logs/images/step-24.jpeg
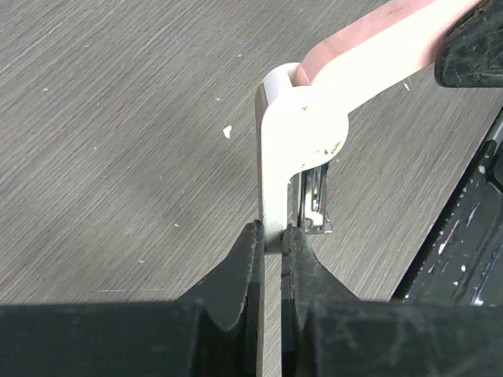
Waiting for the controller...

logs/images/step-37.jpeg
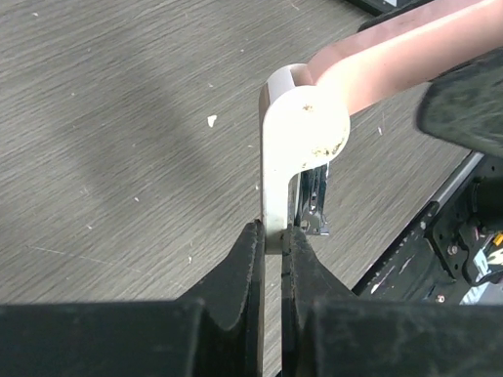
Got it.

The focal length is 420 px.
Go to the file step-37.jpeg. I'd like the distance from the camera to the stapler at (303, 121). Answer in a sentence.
Judging by eye, the stapler at (303, 121) is 12.0 cm from the camera.
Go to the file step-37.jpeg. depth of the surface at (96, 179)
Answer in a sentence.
The distance from the camera to the surface at (96, 179) is 27.7 cm.
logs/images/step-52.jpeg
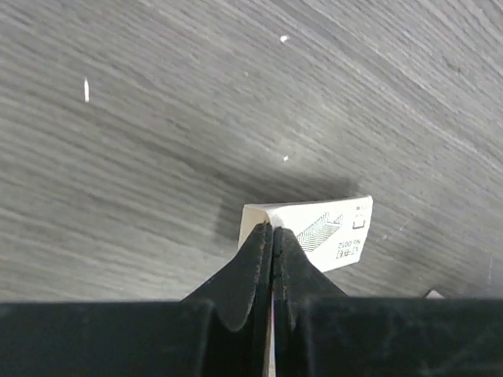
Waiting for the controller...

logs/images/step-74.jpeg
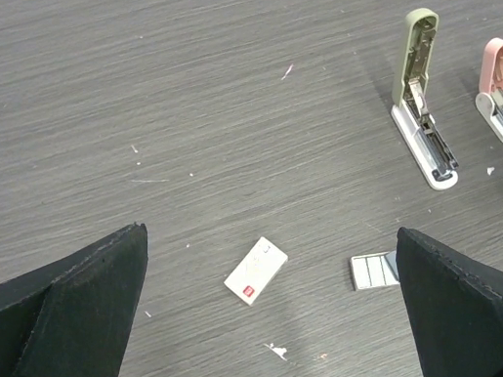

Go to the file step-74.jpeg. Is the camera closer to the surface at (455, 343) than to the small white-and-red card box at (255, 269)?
Yes.
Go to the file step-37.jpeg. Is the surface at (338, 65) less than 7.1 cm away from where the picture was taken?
No.
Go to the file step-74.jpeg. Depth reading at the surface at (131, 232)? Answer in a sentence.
The surface at (131, 232) lies at roughly 13.6 cm from the camera.
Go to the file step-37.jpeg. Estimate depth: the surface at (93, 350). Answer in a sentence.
The camera sees the surface at (93, 350) at a depth of 3.2 cm.
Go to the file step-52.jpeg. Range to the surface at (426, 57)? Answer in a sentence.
The distance between the lens and the surface at (426, 57) is 16.9 cm.
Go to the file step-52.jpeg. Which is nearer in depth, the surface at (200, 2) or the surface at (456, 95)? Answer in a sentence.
For the surface at (200, 2) versus the surface at (456, 95), closer to the camera is the surface at (200, 2).
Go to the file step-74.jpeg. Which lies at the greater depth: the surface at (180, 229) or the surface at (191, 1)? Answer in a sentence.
Between the surface at (180, 229) and the surface at (191, 1), the object deeper in the scene is the surface at (191, 1).
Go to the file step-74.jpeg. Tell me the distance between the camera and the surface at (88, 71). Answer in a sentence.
From where the picture was taken, the surface at (88, 71) is about 48.0 cm away.
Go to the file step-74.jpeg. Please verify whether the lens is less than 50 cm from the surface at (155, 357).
Yes.
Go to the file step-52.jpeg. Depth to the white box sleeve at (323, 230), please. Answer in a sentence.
The distance from the camera to the white box sleeve at (323, 230) is 16.2 cm.
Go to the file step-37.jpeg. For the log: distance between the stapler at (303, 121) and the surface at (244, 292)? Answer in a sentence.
Measured in 3D, the distance from the stapler at (303, 121) to the surface at (244, 292) is 5.6 cm.
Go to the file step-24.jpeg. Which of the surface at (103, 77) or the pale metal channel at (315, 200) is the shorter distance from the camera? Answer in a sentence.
Between the surface at (103, 77) and the pale metal channel at (315, 200), the one more in the foreground is the pale metal channel at (315, 200).
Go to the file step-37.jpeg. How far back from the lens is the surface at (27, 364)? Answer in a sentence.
Relative to the camera, the surface at (27, 364) sits at a depth of 3.2 cm.
